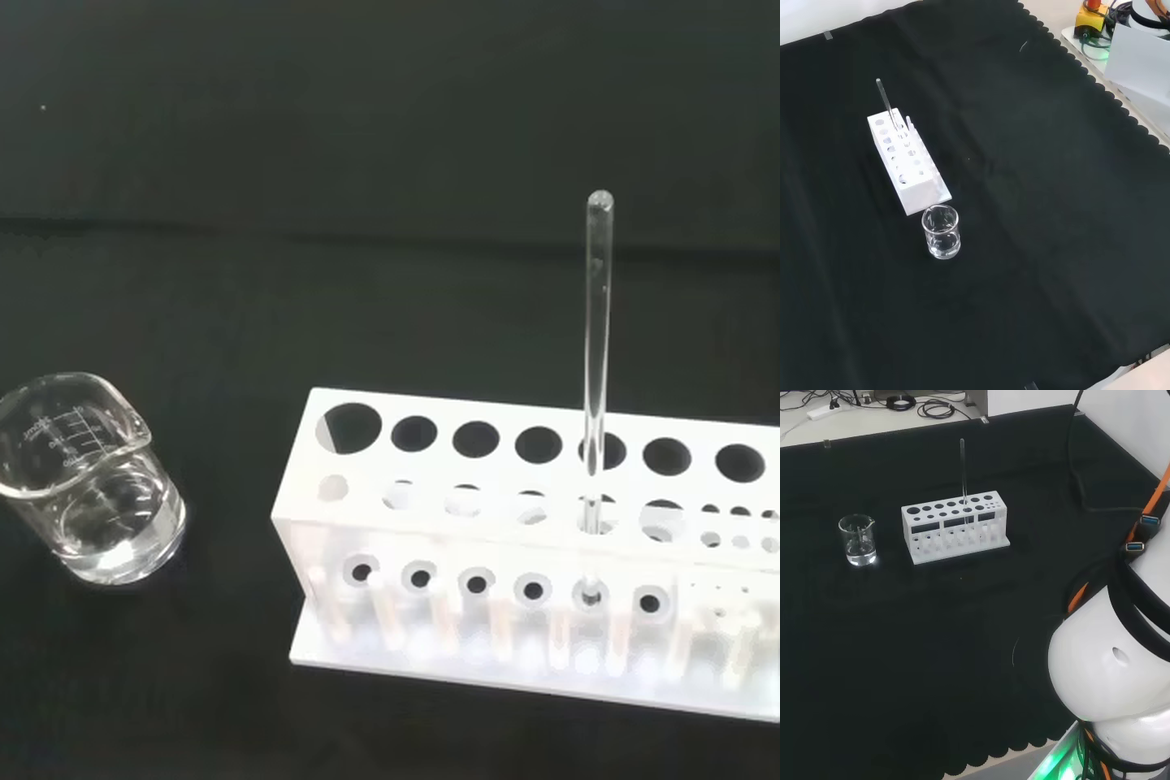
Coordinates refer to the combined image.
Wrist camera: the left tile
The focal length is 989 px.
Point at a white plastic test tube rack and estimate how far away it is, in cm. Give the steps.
Position in the image: (540, 551)
Edges: (525, 690), (559, 409)
Span in pixels = √((559 − 525)² + (690 − 409)²) = 283 px
True span ≈ 13.3 cm
Depth = focal length × true span ÷ span in pixels = 989 × 13.3 ÷ 283 = 46.5 cm
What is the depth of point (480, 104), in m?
0.735
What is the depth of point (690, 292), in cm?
61.3
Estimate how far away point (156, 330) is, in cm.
61.4
